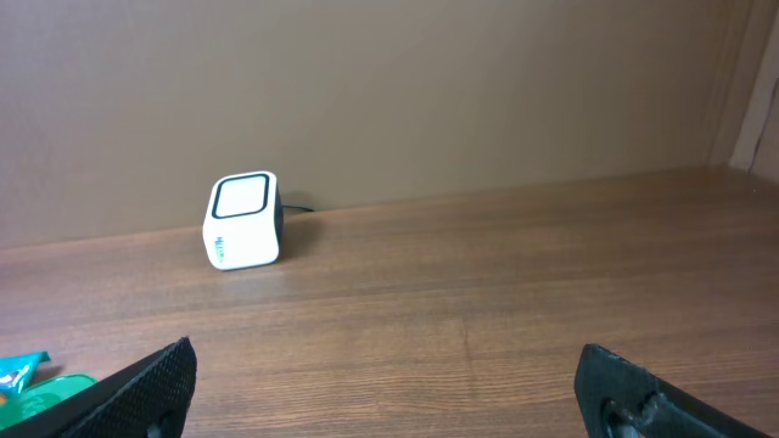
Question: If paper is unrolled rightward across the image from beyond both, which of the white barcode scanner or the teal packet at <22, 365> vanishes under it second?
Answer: the white barcode scanner

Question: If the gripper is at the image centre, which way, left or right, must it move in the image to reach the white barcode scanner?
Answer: left

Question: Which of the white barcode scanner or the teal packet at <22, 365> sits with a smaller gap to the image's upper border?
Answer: the white barcode scanner

